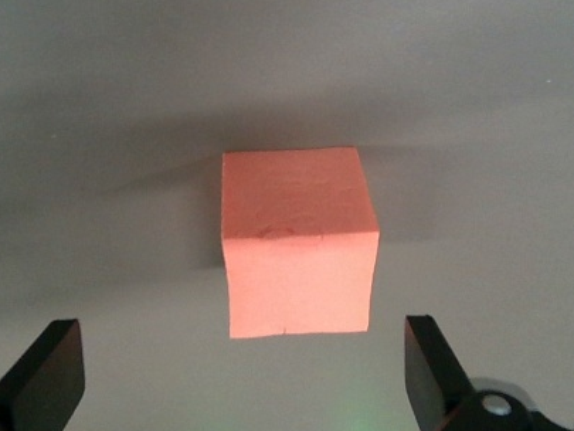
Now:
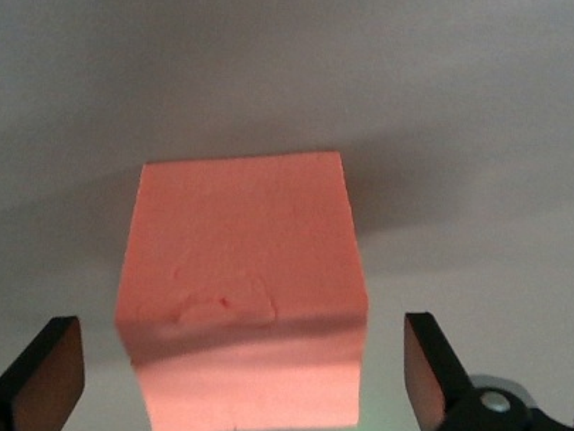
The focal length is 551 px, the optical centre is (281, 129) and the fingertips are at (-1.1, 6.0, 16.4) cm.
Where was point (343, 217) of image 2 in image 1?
[362, 187]
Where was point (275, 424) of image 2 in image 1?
[312, 329]
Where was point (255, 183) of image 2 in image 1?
[301, 165]
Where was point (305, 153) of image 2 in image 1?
[333, 147]
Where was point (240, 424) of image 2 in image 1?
[288, 328]
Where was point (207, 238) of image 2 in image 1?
[273, 196]
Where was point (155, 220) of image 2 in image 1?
[236, 186]
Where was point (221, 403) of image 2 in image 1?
[278, 309]
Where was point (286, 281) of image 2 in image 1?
[327, 220]
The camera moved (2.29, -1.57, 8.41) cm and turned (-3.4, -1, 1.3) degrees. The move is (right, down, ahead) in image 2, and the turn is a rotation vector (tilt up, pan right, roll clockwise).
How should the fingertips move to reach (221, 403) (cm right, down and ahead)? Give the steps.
In image 1: (278, 309)
Lens distortion: small
With the camera's turn undone = (278, 309) rotated by (3.4, 1, -1.3) degrees = (291, 273)
Shift in y = 273 - 403 = -130 px
Pixels from centre = 273 - 129 = 144 px
Depth = (focal length * move down - pixels from centre * move ahead) / shift = (551 * (-1.57) - 144 * 8.41) / (-130) = (-865.07 - 1211.04) / (-130) = -2076.11 / (-130) = 16.0 cm
Right of the camera = (x - centre x) * depth / focal length = (221 - 281) * 16.0 / 551 = -1.7 cm
Down from the camera = (y - centre y) * depth / focal length = (403 - 129) * 16.0 / 551 = 8.0 cm
From the fingertips = (right, down, depth) - fingertips = (-1.7, 8.0, 16.0) - (-1.1, 6.0, 16.4) = (-0.6, 2.0, -0.4) cm
Between the fingers? no
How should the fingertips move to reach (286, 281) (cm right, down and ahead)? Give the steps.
In image 1: (327, 220)
Lens distortion: small
With the camera's turn undone = (327, 220) rotated by (3.4, 1, -1.3) degrees = (338, 186)
Shift in y = 186 - 281 = -95 px
Pixels from centre = 186 - 129 = 57 px
Depth = (focal length * move down - pixels from centre * move ahead) / shift = (551 * (-1.57) - 57 * 8.41) / (-95) = (-865.07 - 479.37) / (-95) = -1344.44 / (-95) = 14.2 cm
Right of the camera = (x - centre x) * depth / focal length = (286 - 281) * 14.2 / 551 = 0.1 cm
Down from the camera = (y - centre y) * depth / focal length = (281 - 129) * 14.2 / 551 = 3.9 cm
From the fingertips = (right, down, depth) - fingertips = (0.1, 3.9, 14.2) - (-1.1, 6.0, 16.4) = (1.2, -2.1, -2.2) cm
Between the fingers? no
